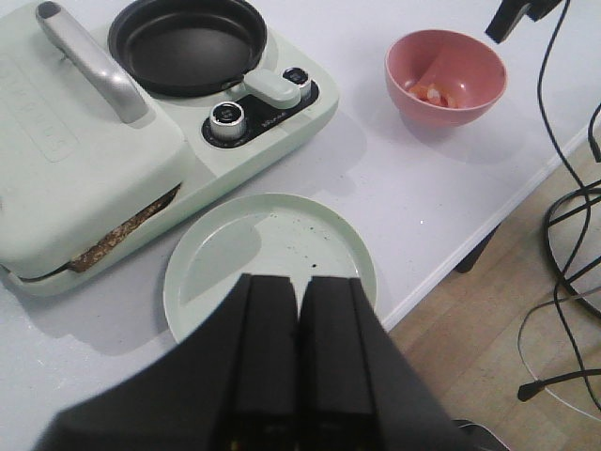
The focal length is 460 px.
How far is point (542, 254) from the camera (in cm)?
139.0
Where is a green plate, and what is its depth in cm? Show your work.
Pixel: (273, 235)
Edges: (164, 279), (359, 236)
Size in pixels = sqrt((359 - 164)**2 + (279 - 236)**2) = 200 px
Actual size ~ 18.1 cm
Depth = focal length * actual size / size in pixels = 460 * 18.1 / 200 = 41.6 cm
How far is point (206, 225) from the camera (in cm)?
43.5
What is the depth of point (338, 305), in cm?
10.1
